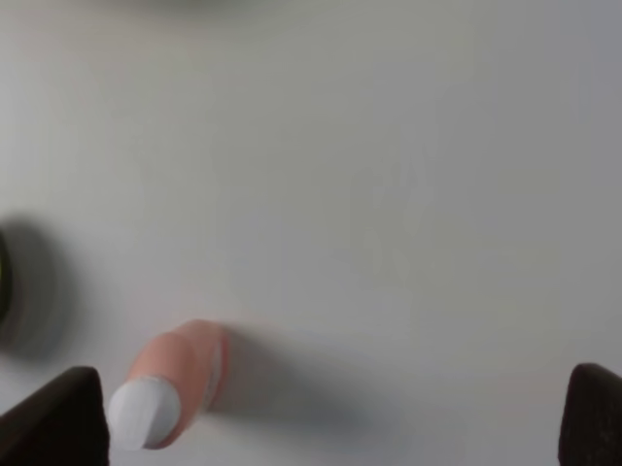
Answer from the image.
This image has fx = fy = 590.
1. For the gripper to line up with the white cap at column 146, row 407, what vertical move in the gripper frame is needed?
Down 92 millimeters.
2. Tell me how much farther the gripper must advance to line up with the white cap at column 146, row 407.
About 108 millimeters.
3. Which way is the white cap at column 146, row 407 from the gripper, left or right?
Left.
